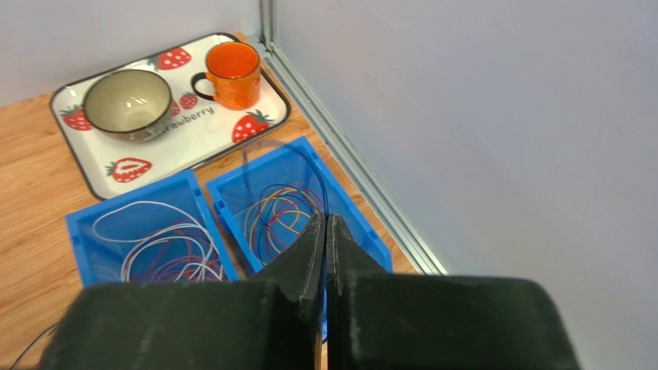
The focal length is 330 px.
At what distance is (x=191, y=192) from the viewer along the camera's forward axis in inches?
17.37

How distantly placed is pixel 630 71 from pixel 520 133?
0.105 meters

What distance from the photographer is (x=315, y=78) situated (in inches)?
26.33

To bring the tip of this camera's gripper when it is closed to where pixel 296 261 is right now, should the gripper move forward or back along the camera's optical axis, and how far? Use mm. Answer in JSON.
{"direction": "back", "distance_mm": 58}

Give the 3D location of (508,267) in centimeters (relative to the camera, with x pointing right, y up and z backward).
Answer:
(25.0, -11.5, -44.8)

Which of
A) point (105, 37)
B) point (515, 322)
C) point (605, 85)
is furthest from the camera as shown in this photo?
point (105, 37)

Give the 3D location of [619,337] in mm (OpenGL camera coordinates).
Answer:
(318, -165, -354)

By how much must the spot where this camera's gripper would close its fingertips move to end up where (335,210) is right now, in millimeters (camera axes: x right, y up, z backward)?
(17, -22, -334)

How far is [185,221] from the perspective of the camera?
19.01 inches

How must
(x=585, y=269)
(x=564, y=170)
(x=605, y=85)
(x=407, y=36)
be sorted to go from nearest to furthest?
1. (x=605, y=85)
2. (x=564, y=170)
3. (x=585, y=269)
4. (x=407, y=36)

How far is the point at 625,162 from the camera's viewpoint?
0.274 m

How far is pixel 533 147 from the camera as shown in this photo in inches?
13.30

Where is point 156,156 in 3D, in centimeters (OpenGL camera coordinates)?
(-28.2, 4.5, -55.1)

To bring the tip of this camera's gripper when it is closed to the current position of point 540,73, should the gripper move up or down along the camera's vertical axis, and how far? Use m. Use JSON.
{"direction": "up", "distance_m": 0.118}

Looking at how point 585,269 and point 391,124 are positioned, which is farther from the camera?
point 391,124

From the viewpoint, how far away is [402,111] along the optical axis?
19.22 inches

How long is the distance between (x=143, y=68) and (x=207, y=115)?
0.544 feet

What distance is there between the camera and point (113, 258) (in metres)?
0.436

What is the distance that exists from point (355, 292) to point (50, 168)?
0.660 meters

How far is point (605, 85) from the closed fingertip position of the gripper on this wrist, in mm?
268

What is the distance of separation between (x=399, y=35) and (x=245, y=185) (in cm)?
28.8

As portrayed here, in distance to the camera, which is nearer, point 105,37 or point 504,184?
point 504,184

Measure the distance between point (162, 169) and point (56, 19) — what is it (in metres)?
0.275

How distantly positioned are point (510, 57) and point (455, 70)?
0.067 meters

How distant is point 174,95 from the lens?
613 millimetres

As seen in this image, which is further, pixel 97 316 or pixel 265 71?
pixel 265 71

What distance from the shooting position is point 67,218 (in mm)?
384
